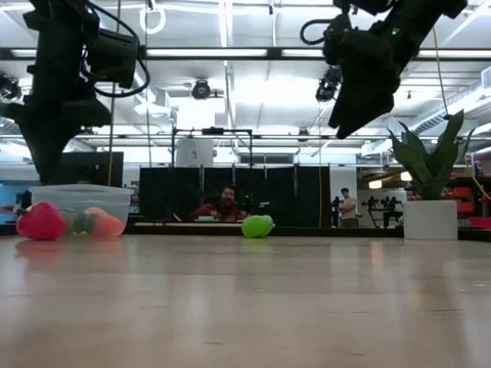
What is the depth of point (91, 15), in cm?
46.3
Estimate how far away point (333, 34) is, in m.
0.428
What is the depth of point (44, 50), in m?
0.451
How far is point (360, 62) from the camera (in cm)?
38.8
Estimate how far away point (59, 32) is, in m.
0.453
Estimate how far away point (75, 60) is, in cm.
47.0
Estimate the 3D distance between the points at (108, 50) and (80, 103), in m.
0.113
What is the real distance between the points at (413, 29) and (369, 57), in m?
0.103
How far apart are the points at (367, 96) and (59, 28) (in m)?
0.413
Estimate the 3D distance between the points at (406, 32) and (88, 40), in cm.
43.3
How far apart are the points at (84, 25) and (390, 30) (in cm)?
41.2
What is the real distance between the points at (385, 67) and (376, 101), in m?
0.126
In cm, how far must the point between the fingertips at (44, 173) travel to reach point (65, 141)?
5.5
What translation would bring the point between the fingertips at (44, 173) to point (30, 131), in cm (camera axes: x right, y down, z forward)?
-1.3, -5.8, -1.3
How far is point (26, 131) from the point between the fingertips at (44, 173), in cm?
6.2
